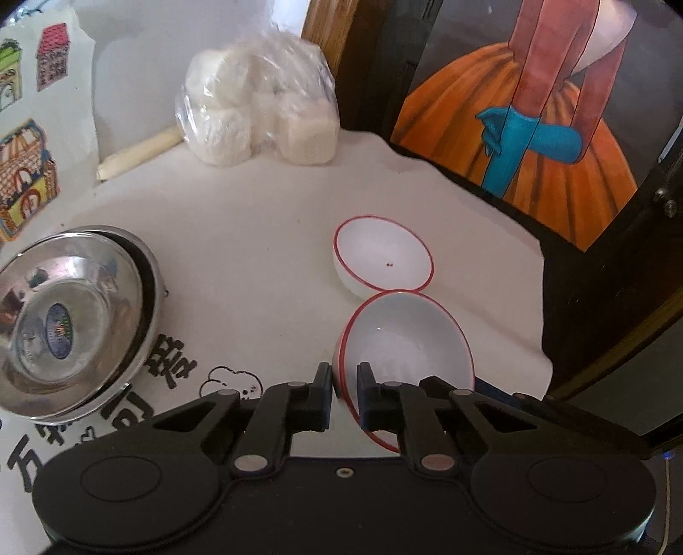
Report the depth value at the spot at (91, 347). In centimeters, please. 17.2 centimeters
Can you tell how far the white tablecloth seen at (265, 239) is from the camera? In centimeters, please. 29.0 centimeters
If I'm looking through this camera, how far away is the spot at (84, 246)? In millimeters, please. 197 millimeters
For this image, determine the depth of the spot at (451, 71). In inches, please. 21.2 inches
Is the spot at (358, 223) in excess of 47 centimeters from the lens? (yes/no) no
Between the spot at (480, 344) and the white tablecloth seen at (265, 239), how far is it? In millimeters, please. 224 millimeters
